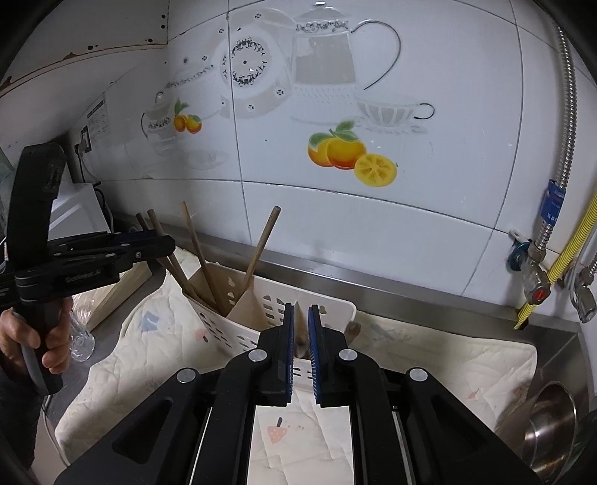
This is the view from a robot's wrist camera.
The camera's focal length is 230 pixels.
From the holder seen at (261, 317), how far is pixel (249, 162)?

206 mm

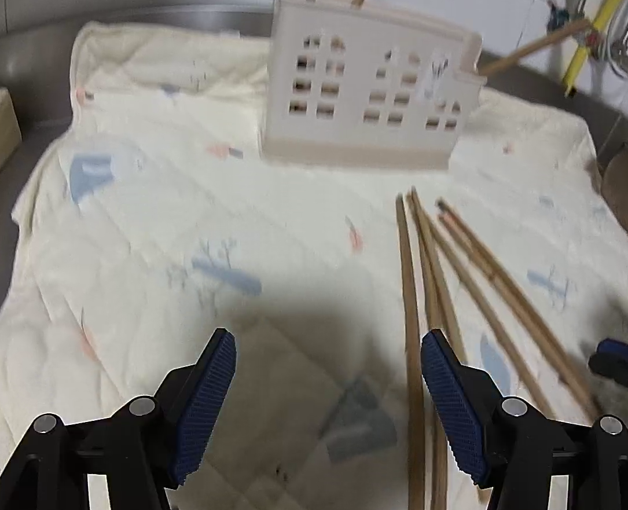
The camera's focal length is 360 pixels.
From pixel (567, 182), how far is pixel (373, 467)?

460 mm

